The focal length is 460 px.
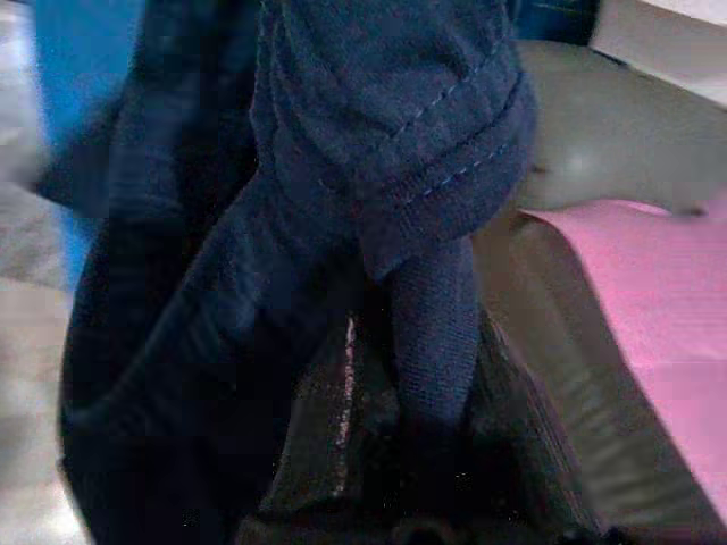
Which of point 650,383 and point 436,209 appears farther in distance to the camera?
point 650,383

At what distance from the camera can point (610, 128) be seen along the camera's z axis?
67.8 cm

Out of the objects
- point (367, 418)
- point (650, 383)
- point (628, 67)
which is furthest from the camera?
point (628, 67)

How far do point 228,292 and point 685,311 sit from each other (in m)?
0.662

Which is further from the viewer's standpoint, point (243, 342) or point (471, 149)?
point (243, 342)

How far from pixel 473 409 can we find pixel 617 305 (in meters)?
0.631

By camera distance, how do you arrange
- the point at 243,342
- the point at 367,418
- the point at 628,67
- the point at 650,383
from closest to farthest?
the point at 367,418 → the point at 243,342 → the point at 650,383 → the point at 628,67

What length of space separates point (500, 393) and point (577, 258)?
670mm

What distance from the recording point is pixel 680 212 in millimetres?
756

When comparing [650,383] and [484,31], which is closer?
[484,31]

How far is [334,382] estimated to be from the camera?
6.4 cm

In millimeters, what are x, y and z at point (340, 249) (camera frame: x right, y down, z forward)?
(-6, -3, 91)

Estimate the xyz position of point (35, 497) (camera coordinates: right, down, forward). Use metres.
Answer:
(-0.524, 0.367, 0.721)

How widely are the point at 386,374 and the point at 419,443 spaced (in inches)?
0.42

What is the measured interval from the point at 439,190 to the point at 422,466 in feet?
0.129

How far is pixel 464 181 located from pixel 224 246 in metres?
0.069

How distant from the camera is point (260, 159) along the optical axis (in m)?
0.101

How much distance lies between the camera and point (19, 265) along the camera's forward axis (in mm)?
1027

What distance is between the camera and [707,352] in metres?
0.564

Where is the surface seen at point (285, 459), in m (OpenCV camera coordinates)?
(-0.011, 0.025, 0.060)

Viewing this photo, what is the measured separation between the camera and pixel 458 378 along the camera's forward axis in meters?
0.066

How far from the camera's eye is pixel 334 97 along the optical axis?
0.236ft

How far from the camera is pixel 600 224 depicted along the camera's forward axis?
670 mm
